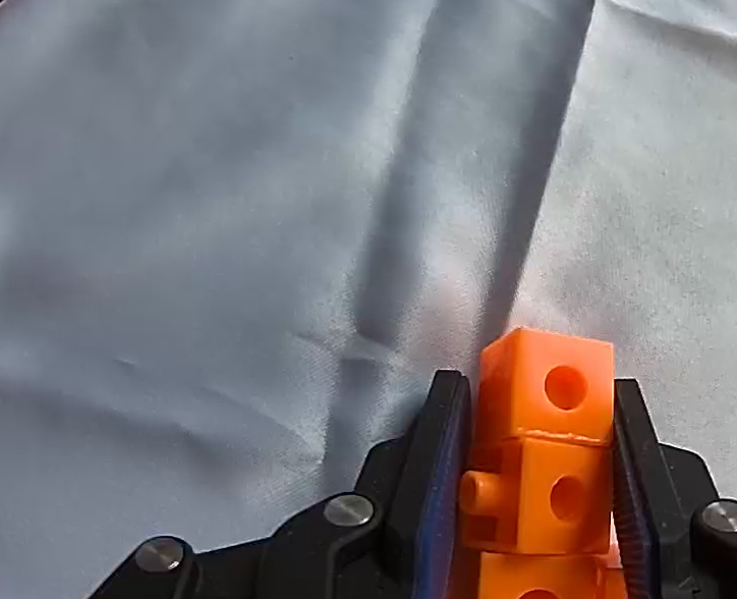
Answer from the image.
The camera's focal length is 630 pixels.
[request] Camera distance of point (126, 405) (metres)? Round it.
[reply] Around 0.13m.
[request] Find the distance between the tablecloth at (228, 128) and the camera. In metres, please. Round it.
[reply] Around 0.15m.
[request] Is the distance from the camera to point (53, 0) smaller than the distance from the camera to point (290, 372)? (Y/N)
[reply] N.
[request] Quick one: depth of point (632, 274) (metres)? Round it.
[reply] Around 0.13m.
